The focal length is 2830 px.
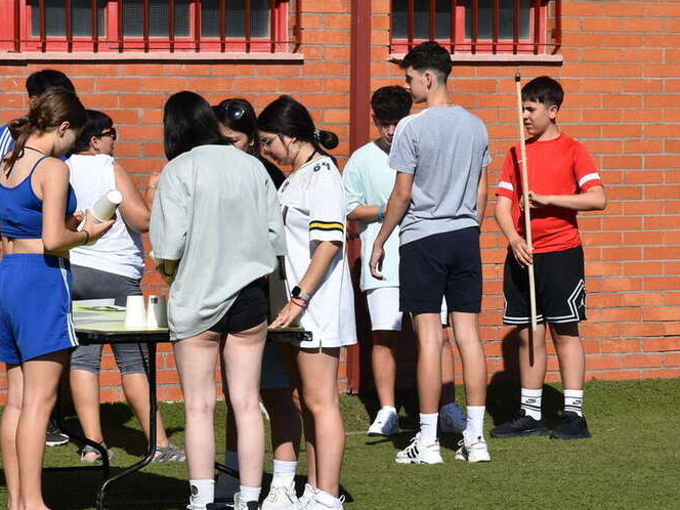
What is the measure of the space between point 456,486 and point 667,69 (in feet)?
20.1

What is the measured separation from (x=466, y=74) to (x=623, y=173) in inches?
51.1

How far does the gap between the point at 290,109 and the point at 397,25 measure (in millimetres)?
6767

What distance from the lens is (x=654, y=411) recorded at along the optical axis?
18.1 meters

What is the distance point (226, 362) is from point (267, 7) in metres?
7.15

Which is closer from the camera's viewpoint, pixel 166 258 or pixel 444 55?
pixel 166 258

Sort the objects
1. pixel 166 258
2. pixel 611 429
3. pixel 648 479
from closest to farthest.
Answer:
pixel 166 258 → pixel 648 479 → pixel 611 429

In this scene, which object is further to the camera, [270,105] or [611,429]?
[611,429]

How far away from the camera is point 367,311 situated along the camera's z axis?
18519 mm

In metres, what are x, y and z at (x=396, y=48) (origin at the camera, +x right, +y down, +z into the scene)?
(0.38, -1.36, 18.71)

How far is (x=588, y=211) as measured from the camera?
1732cm

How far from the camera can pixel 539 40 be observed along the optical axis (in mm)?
19252

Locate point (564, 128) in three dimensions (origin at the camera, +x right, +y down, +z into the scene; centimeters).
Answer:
(150, -84, 1885)

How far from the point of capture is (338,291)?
12.2 m

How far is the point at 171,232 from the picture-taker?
11407 mm

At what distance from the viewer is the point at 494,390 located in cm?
1874

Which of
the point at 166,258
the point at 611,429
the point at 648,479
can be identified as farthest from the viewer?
the point at 611,429

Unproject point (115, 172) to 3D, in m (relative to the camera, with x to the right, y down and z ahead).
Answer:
(-1.17, -0.43, 14.78)

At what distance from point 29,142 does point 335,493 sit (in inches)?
79.0

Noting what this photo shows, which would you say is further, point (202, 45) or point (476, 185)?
point (202, 45)

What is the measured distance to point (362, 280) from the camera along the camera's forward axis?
17.3 meters

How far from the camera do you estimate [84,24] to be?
59.3 feet

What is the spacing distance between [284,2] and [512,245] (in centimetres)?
310
